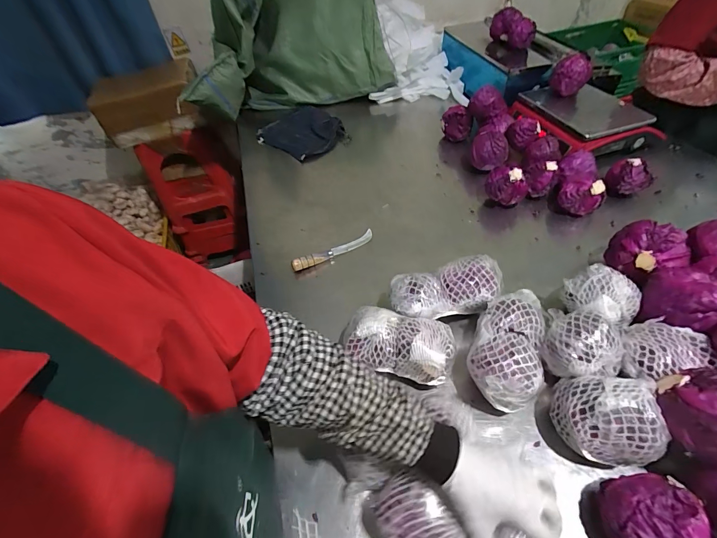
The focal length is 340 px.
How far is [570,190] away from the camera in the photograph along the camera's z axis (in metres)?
0.799

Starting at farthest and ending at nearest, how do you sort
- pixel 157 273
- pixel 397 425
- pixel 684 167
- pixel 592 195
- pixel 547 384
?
pixel 684 167, pixel 592 195, pixel 547 384, pixel 397 425, pixel 157 273

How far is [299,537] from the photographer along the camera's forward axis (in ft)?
1.505

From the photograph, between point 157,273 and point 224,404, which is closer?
point 157,273

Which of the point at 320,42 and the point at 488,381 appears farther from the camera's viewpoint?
the point at 320,42

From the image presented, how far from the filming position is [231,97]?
3.880 ft

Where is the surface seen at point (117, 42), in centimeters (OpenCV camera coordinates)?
(-91.7, -86.3, 131.1)

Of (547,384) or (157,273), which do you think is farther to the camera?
(547,384)

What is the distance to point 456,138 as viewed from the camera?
109.0 centimetres

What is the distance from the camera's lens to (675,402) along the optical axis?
1.381ft

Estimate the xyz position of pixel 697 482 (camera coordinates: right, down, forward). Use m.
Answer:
(0.406, 0.256, 0.412)

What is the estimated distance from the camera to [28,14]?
48.56 inches

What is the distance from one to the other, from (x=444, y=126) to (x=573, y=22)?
136.9 centimetres

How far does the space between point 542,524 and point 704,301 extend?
1.380 feet

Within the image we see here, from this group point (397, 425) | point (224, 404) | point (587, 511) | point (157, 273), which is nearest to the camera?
point (157, 273)

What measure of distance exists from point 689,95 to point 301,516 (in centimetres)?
133.1

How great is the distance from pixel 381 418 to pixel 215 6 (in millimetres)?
1275

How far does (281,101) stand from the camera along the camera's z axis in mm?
1291

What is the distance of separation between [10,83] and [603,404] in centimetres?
209.3

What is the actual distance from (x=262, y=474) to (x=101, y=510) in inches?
9.20

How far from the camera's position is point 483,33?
125.7 centimetres

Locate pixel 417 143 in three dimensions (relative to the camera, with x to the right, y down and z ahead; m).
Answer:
(0.195, -0.417, 1.142)

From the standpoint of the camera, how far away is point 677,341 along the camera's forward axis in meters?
0.509
